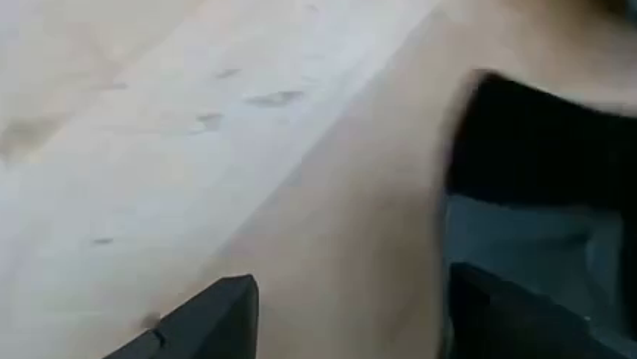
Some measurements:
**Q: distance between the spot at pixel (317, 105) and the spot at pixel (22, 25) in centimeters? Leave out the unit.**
7.3

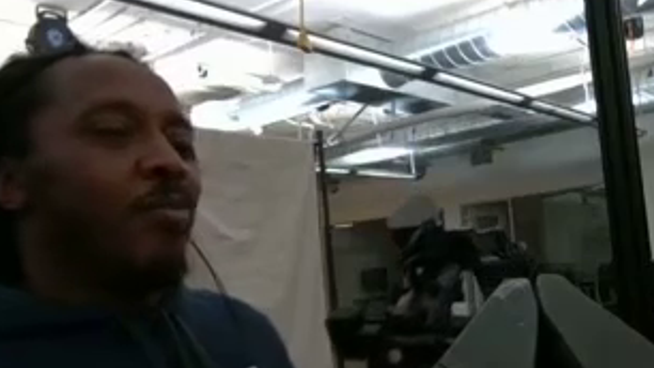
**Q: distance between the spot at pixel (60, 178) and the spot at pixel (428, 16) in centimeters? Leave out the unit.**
383.3

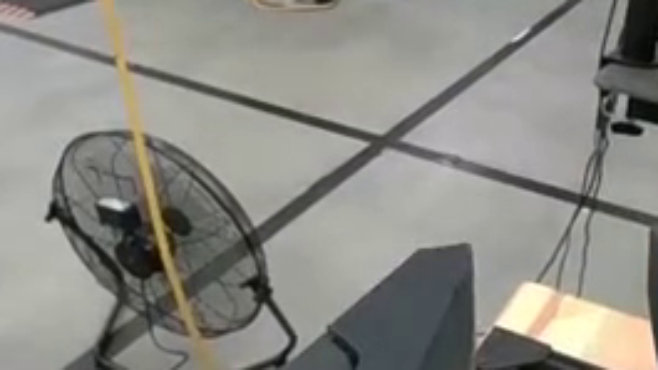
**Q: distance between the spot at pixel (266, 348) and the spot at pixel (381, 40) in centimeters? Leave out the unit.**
209.1

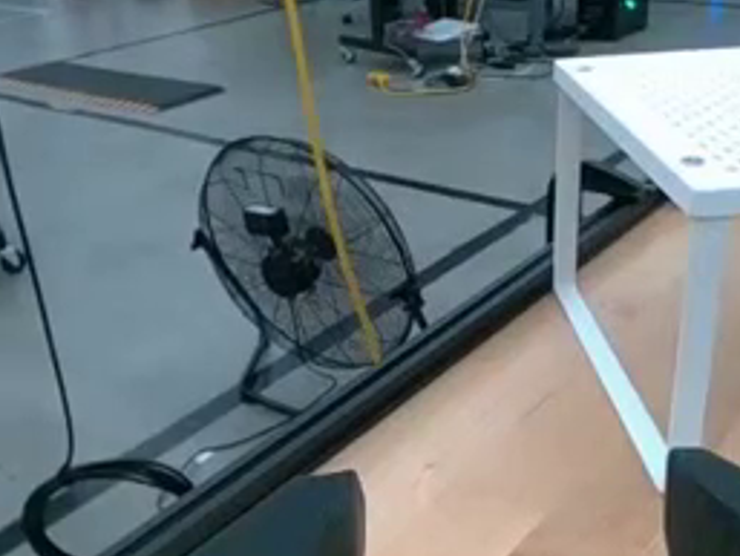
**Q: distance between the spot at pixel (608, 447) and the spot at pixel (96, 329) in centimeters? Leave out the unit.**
219.6

